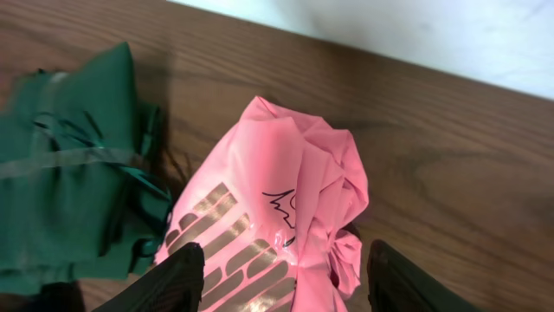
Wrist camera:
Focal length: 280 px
what depth is point (106, 109) at
1. 303 mm
2. 207 mm
3. 141 mm
4. 97 mm

2.

Check whether point (420, 55) lies at a greater depth than point (294, 284).
1. No
2. Yes

2.

Point (280, 264) and point (428, 292): which one is nearer to the camera?
1. point (428, 292)
2. point (280, 264)

1.

Please report the distance between the lens and point (254, 139).
1. 195 mm
2. 99 mm
3. 764 mm
4. 386 mm

1.

please estimate depth for point (59, 239)
1. 62 mm
2. 181 mm
3. 36 mm
4. 106 mm

2.

